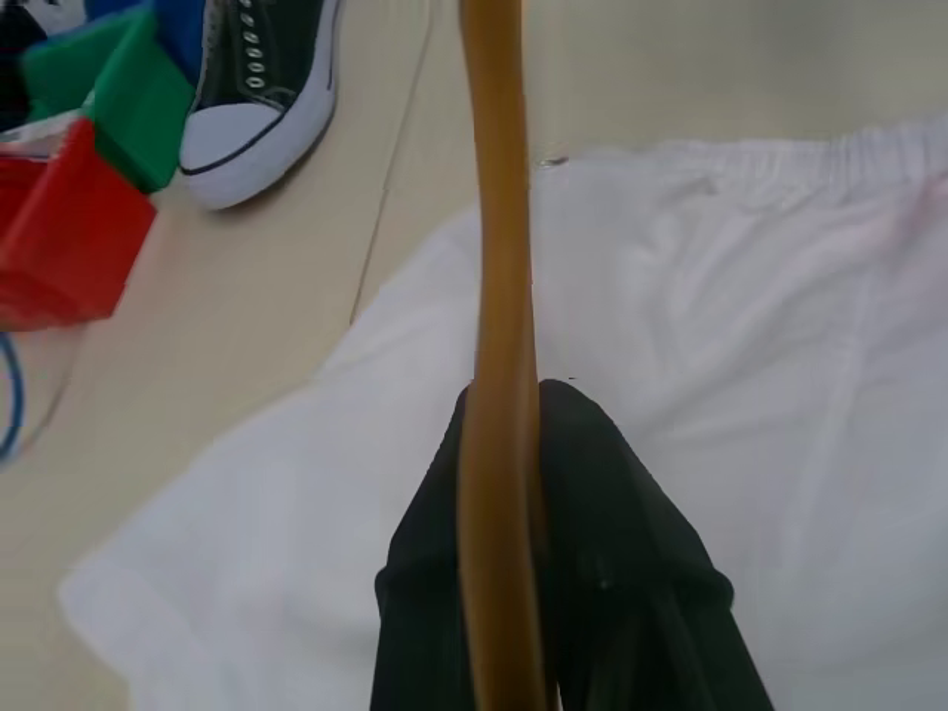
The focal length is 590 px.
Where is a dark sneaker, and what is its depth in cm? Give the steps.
Position in the image: (264, 102)
Edge pixels: (196, 99), (333, 107)
Size in pixels = sqrt((333 - 196)**2 + (107 - 99)**2) = 137 px
True size ~ 8.8 cm
Distance from the camera = focal length * true size / size in pixels = 590 * 8.8 / 137 = 37.9 cm
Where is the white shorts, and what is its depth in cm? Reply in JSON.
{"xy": [742, 296], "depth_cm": 21.3}
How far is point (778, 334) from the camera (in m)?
0.202
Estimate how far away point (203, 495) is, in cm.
27.0
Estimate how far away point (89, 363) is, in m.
0.372
